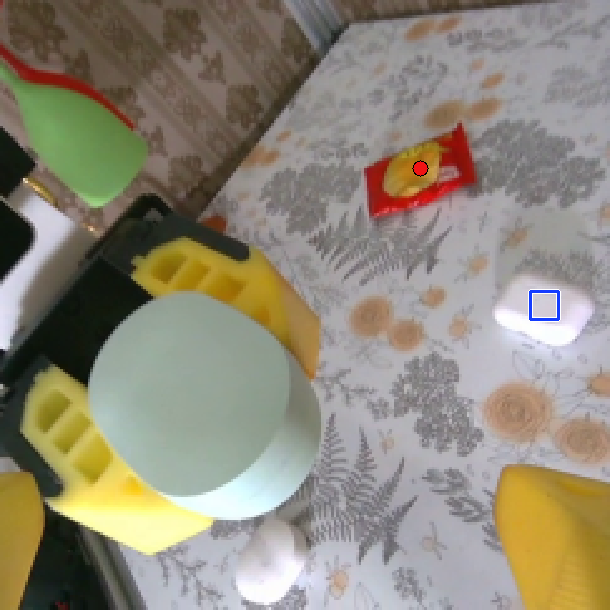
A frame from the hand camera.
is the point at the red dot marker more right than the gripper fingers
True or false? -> True
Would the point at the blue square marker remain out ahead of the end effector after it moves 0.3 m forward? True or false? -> False
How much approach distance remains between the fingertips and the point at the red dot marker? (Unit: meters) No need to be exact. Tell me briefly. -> Around 0.41 m to go.
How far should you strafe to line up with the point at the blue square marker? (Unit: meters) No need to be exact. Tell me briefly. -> Something like 0.19 m right.
